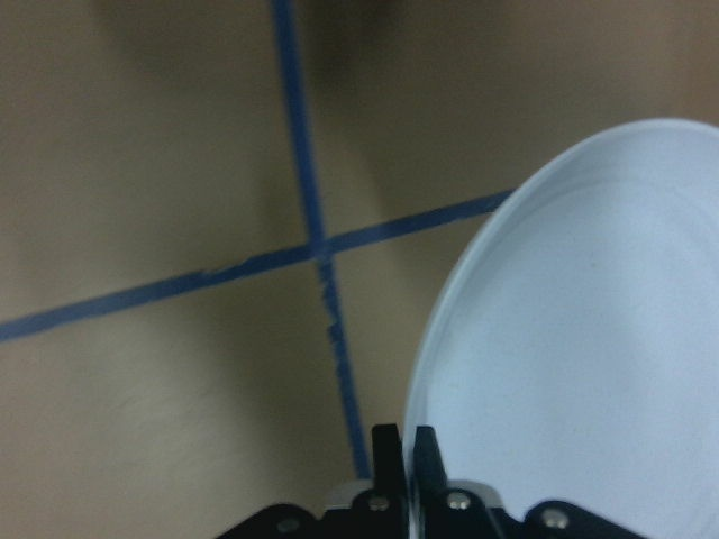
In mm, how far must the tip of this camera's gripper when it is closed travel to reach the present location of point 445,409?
35

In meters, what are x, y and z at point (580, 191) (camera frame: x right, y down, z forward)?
(0.082, -0.030, 0.197)

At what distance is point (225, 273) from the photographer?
11.20 inches

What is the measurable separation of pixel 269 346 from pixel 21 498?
0.520 feet

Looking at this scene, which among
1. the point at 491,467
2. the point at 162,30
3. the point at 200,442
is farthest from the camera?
the point at 200,442

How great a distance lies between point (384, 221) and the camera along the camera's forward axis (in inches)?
11.82

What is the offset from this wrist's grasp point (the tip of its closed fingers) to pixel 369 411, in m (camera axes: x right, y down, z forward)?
(-0.008, 0.031, 0.170)

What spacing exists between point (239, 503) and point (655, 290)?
0.262m

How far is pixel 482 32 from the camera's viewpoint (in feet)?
0.935

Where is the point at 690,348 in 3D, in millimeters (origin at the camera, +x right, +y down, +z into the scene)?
(146, 34, 231)

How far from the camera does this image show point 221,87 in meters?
0.260

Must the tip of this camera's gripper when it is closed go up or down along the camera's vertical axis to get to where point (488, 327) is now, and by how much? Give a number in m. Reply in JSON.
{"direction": "up", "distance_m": 0.037}

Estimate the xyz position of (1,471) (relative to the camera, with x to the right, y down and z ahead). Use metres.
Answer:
(-0.195, 0.108, 0.281)

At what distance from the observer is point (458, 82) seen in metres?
0.290

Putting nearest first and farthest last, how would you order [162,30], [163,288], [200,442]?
[162,30]
[163,288]
[200,442]

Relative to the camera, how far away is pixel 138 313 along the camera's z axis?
27.8cm

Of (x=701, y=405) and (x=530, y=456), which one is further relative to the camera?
(x=701, y=405)

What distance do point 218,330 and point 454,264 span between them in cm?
14.4

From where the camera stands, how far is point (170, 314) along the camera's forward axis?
0.283m

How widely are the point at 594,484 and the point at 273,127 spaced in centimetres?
22.3

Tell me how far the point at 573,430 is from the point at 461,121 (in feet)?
0.575

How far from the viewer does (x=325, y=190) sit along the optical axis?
0.287 meters

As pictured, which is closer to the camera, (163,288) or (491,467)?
(491,467)

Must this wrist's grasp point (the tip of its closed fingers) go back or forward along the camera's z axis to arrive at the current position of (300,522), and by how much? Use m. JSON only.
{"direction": "back", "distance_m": 0.054}

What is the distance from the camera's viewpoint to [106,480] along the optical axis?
29.7cm

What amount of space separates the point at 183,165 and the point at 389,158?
4.30 inches
